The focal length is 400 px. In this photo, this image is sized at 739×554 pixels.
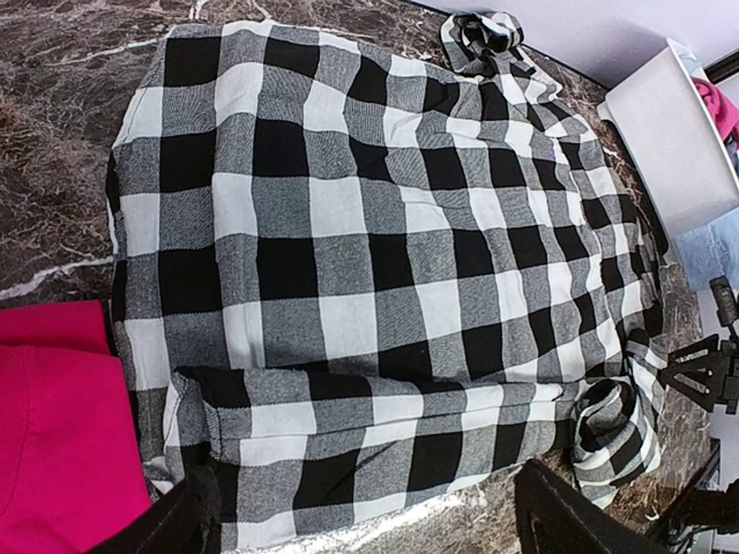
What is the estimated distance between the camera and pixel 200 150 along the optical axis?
235 millimetres

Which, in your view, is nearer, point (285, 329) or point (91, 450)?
point (91, 450)

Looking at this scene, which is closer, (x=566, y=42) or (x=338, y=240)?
(x=338, y=240)

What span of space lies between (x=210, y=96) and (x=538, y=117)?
1.170 ft

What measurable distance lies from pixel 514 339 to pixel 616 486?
21.6 cm

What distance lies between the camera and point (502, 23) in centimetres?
37.3

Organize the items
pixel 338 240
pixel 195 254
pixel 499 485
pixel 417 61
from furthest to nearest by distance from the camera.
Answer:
pixel 417 61 → pixel 499 485 → pixel 338 240 → pixel 195 254

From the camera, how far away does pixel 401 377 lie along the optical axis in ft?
0.873

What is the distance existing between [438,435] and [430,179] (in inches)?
7.87

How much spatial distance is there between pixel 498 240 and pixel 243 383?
9.47 inches

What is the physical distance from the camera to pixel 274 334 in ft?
0.764

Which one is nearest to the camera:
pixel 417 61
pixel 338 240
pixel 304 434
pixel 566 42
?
pixel 304 434

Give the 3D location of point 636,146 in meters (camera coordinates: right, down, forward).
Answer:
(0.418, -0.199, 0.473)

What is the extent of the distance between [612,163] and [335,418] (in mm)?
538

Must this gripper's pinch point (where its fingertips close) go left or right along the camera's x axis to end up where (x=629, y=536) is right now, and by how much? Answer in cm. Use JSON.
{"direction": "right", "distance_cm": 4.8}

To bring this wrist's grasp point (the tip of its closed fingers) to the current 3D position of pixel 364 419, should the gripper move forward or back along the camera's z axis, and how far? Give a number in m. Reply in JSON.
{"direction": "forward", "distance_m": 0.131}

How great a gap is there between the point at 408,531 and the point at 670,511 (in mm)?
510

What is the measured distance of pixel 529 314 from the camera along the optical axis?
13.07 inches

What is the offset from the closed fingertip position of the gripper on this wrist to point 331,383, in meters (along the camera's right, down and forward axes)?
(-0.018, 0.007, 0.130)

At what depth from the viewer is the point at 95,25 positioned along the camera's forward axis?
0.227 metres

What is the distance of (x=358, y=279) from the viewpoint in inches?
10.23

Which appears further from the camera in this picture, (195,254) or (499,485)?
(499,485)

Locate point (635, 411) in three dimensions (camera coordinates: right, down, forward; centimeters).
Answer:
(27.9, 13.4, 31.7)

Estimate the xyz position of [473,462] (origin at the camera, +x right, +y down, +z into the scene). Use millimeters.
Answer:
(83, 133, 258)

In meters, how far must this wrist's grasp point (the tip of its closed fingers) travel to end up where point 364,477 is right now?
0.146

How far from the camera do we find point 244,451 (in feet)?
0.603

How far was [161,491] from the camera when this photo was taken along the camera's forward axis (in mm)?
180
